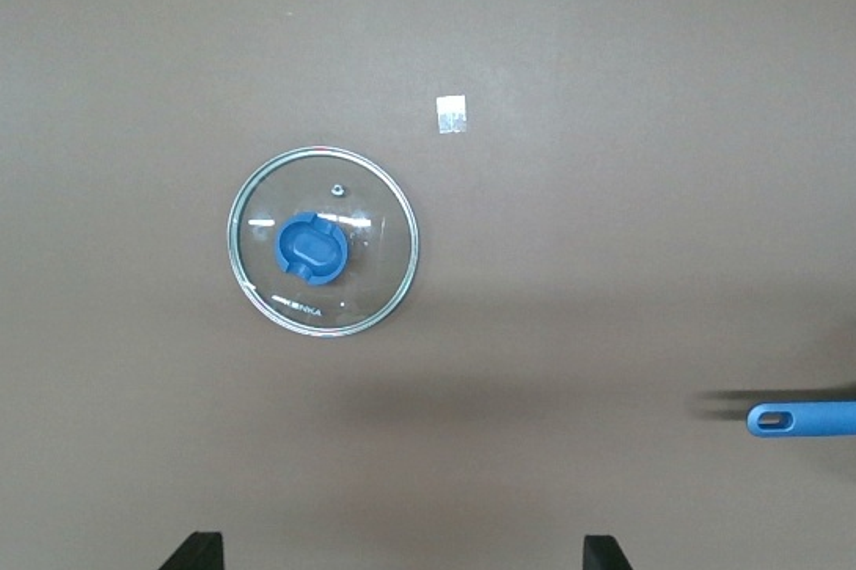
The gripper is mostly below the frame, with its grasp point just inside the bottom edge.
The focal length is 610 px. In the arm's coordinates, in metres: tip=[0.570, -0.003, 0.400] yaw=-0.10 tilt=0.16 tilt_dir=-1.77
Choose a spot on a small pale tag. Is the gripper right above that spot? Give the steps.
Small pale tag: pixel (449, 113)
Spot straight below the gripper: (439, 275)
Error right in the picture ≈ 0.013 m
Error up in the picture ≈ 0.142 m
Picture right, in the arm's axes = (cos(yaw), sin(yaw)) = (cos(-0.10), sin(-0.10)) = (0.995, -0.100)
Picture up, in the arm's axes = (-sin(yaw), cos(yaw)) = (0.100, 0.995)
Move = error right × picture right + error up × picture up = 0.013 × (0.995, -0.100) + 0.142 × (0.100, 0.995) = (0.027, 0.140) m
Target = tip + move = (0.570, -0.003) + (0.027, 0.140) = (0.597, 0.137) m
Length of the move = √(0.027² + 0.140²) = 0.143 m
Lined up (within 0.02 m)? 0.143 ≥ 0.02, so no
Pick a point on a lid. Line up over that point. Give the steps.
Lid: pixel (322, 242)
Spot straight below the gripper: (439, 275)
Error right in the picture ≈ -0.093 m
Error up in the picture ≈ 0.039 m
Picture right, in the arm's axes = (cos(yaw), sin(yaw)) = (cos(-0.10), sin(-0.10)) = (0.995, -0.100)
Picture up, in the arm's axes = (-sin(yaw), cos(yaw)) = (0.100, 0.995)
Move = error right × picture right + error up × picture up = -0.093 × (0.995, -0.100) + 0.039 × (0.100, 0.995) = (-0.089, 0.048) m
Target = tip + move = (0.570, -0.003) + (-0.089, 0.048) = (0.481, 0.045) m
Length of the move = √((-0.089)² + 0.048²) = 0.101 m
Lined up to begin with (within 0.02 m)? 0.101 ≥ 0.02, so no
